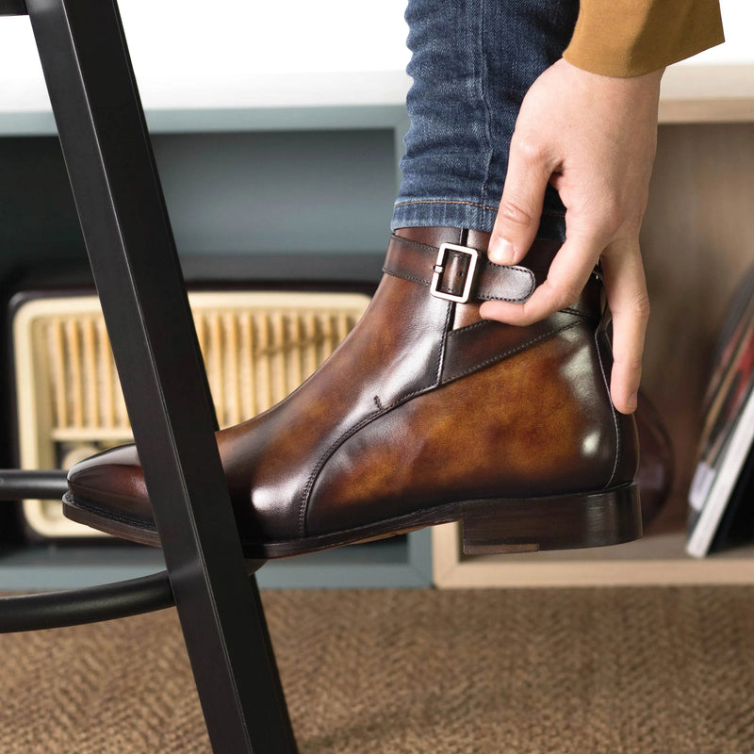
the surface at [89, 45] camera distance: 635 millimeters
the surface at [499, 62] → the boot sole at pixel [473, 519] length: 228 millimeters
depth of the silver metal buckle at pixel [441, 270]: 698 millimeters
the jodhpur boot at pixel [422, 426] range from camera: 718 millimeters
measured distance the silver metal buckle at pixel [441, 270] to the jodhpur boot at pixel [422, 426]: 81 millimeters
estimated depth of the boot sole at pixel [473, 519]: 718 millimeters
